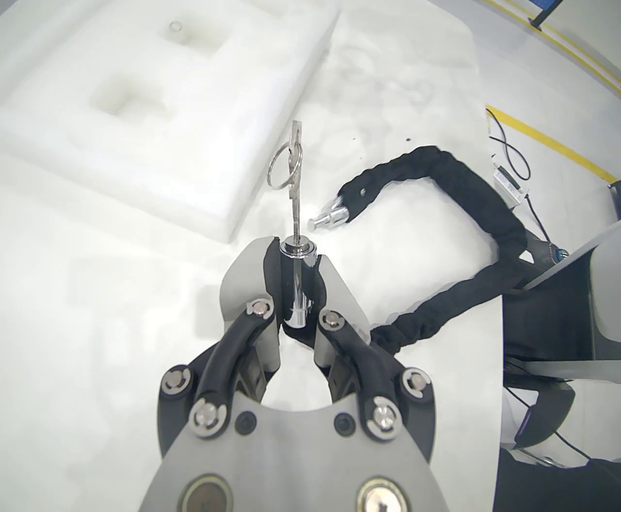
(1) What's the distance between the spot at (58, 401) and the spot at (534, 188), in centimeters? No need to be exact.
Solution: Around 191 centimeters.
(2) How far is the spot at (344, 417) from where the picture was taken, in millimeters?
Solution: Around 62 millimeters.
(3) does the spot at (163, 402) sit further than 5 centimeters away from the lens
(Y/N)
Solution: Y.
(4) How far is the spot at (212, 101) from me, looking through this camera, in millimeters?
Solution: Around 174 millimeters.
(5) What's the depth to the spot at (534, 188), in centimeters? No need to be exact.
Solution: Around 122 centimeters.
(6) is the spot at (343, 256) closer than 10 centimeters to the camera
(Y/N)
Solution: N.
